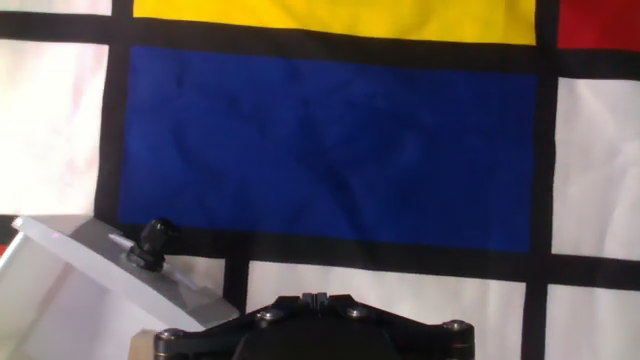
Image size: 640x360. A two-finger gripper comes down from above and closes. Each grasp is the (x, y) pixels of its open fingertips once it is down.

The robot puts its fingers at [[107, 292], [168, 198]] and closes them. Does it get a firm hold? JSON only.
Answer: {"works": true}

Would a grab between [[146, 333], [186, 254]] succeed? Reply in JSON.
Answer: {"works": true}

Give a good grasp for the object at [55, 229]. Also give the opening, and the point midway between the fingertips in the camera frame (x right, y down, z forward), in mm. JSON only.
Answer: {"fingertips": [[91, 291], [137, 213]], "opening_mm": 66, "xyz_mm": [-156, 57, 340]}

